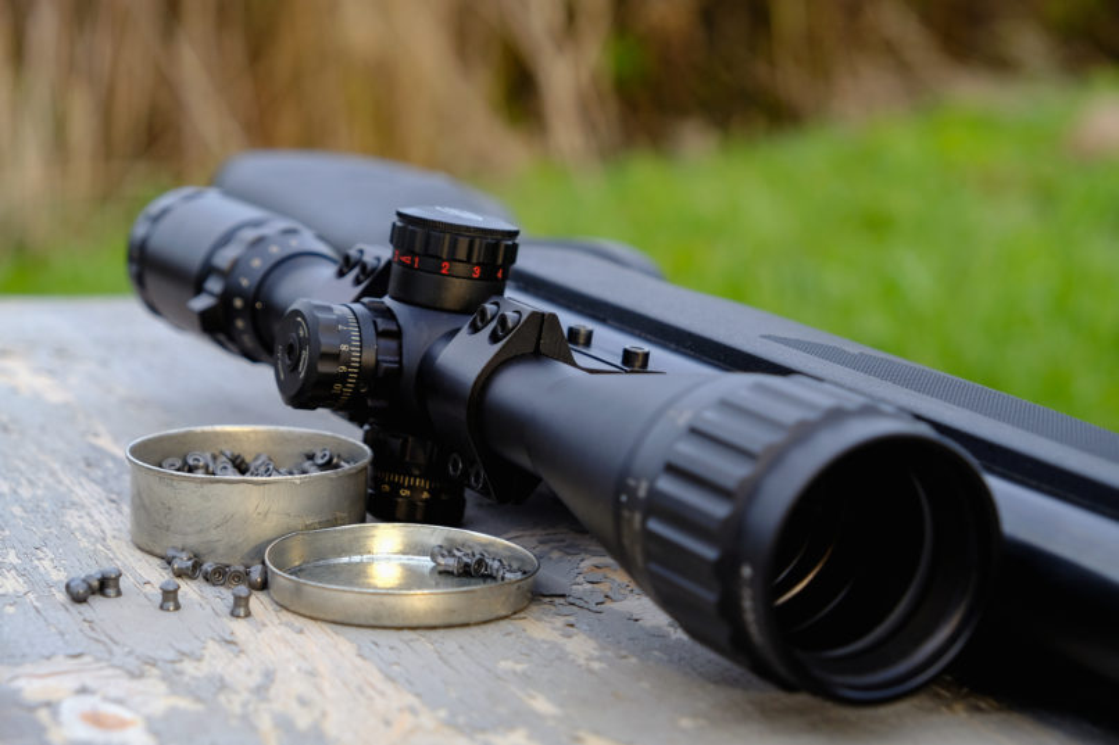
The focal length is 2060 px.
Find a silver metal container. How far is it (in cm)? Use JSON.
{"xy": [392, 576], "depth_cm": 48.3}
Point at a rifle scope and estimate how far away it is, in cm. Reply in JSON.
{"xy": [622, 446], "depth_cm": 41.5}
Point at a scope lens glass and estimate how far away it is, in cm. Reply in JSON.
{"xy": [854, 555], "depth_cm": 43.3}
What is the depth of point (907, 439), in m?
0.389
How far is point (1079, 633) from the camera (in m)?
0.413
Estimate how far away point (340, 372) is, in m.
0.485
